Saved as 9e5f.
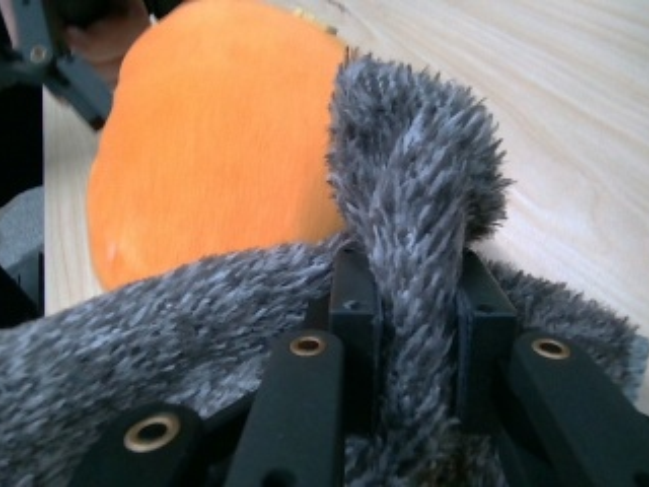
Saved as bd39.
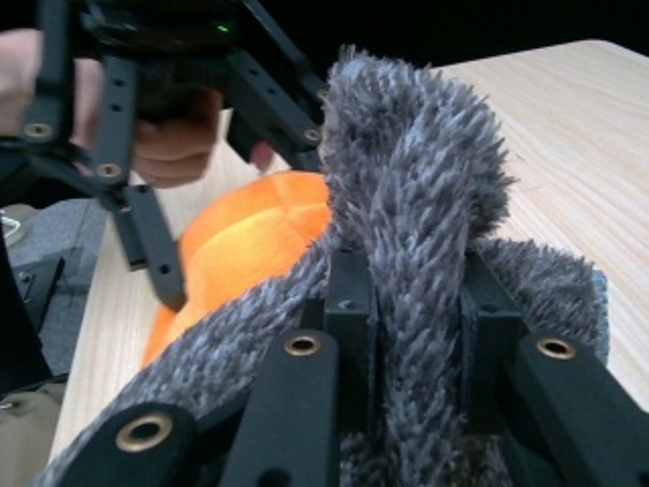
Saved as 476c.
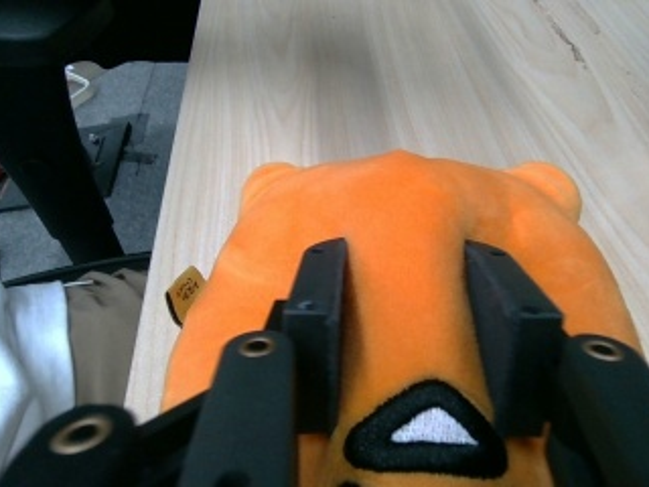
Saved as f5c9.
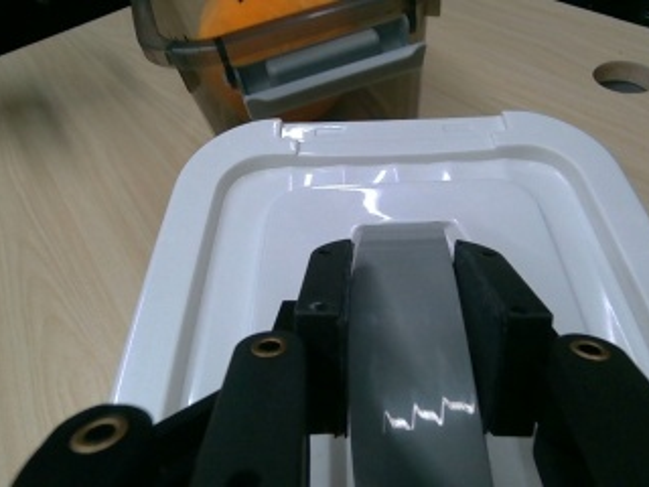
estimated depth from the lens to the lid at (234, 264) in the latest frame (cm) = 14.2
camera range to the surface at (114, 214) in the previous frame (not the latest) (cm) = 121.5
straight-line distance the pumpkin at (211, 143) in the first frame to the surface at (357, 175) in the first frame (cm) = 6.5
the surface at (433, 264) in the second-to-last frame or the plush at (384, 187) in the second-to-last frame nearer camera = surface at (433, 264) in the second-to-last frame
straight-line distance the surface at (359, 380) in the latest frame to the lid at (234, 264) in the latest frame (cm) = 7.5
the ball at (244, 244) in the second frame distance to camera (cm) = 12.1
